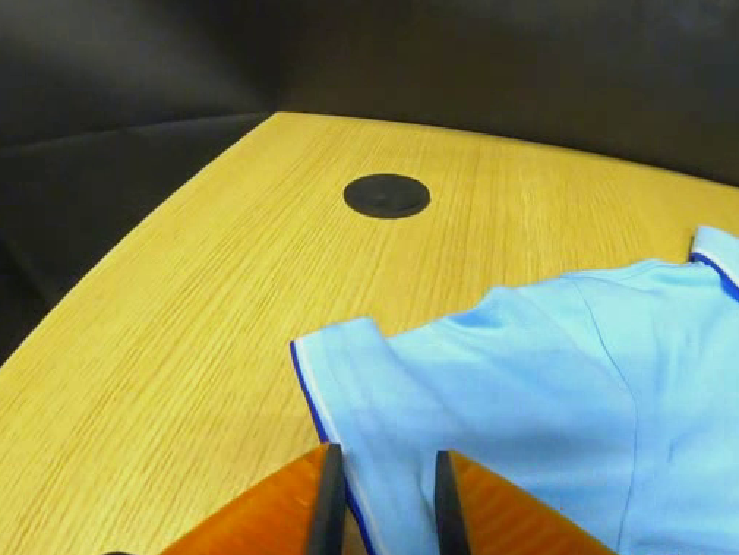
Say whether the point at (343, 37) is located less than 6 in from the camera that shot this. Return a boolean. false
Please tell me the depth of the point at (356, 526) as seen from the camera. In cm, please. about 12.4 cm
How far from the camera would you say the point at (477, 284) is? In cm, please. about 21.6 cm
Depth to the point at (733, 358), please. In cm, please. about 17.5 cm
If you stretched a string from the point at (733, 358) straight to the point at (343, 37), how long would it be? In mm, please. about 360 mm
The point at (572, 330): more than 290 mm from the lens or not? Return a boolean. false
